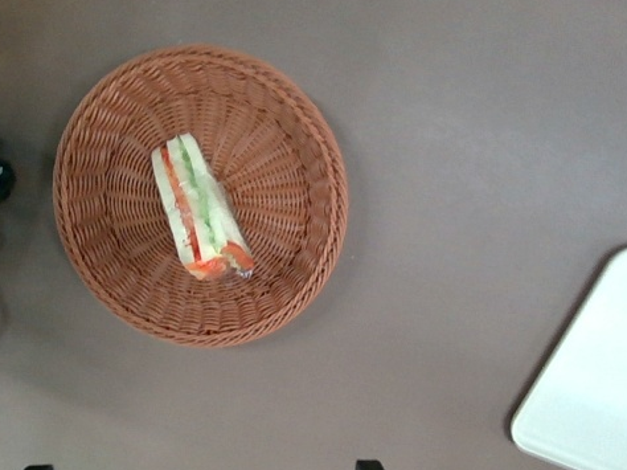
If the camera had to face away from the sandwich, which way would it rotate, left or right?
right
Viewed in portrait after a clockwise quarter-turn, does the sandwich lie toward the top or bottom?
top
